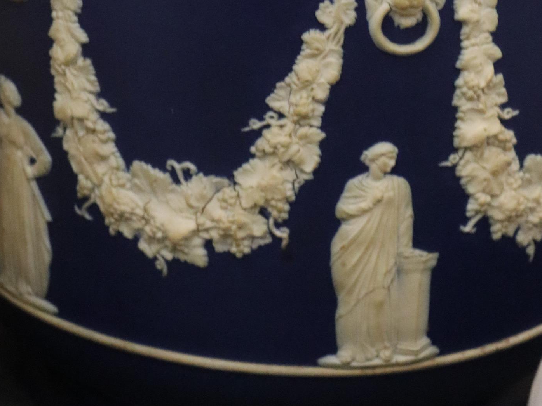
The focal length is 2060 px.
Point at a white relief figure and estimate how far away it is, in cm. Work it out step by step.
Position in the image: (17, 200)
Endpoints: (4, 76), (29, 303)
Size in pixels = √((29 - 4)² + (303 - 76)²) = 228 px
Real size ≈ 7.3 cm
Depth = focal length · real size / size in pixels = 2060 · 7.3 / 228 = 66.0 cm
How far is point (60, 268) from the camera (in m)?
0.655
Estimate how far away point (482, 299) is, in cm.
64.2
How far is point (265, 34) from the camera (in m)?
0.607
